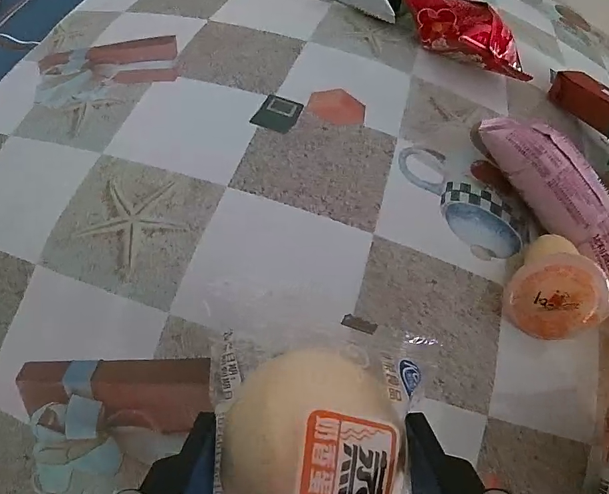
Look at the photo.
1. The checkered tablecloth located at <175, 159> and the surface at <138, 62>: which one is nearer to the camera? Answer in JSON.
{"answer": "checkered tablecloth located at <175, 159>"}
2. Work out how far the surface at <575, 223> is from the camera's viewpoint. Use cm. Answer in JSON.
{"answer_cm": 16.5}
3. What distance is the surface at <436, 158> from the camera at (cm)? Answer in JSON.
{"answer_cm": 20.1}
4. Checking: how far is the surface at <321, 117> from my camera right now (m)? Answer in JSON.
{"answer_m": 0.202}
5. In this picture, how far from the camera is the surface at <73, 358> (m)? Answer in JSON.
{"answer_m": 0.134}
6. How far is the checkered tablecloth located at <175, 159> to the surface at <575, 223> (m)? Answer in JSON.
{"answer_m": 0.189}
